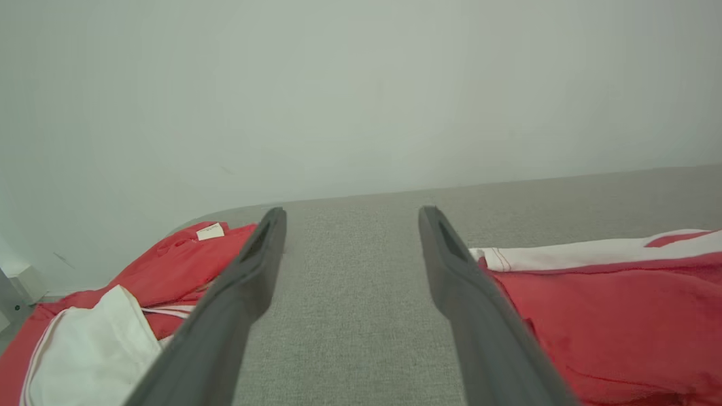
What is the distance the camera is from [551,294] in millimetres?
251

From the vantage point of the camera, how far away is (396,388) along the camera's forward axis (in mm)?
221

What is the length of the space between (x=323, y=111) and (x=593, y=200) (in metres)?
0.439

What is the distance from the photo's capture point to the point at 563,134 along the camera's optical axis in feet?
2.050

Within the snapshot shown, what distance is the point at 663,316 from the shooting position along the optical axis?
0.711 feet

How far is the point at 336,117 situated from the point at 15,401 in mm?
543

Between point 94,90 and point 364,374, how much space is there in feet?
2.306

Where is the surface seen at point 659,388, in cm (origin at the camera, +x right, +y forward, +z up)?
(17.0, 18.1, -10.6)

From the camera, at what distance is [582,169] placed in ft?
2.138

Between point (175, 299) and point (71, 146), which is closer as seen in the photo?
point (175, 299)

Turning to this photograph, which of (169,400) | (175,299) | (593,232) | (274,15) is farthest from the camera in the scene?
(274,15)

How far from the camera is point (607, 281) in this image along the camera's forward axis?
250 mm

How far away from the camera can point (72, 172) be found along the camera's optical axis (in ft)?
2.152

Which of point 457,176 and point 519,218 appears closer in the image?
point 519,218

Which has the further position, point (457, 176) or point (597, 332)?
point (457, 176)

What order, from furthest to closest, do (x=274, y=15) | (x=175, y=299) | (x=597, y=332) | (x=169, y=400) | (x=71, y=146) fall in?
1. (x=71, y=146)
2. (x=274, y=15)
3. (x=175, y=299)
4. (x=597, y=332)
5. (x=169, y=400)

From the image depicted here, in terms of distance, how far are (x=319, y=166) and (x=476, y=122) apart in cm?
30.8

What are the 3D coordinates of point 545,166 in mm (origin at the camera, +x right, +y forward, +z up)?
(361, 652, 71)

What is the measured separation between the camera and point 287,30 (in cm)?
55.0

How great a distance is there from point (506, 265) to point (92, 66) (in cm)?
74.7

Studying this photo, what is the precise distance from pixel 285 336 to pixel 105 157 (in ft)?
2.070

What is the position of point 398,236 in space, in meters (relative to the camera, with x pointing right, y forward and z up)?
(0.041, 0.369, -0.037)

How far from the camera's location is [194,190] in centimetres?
67.3
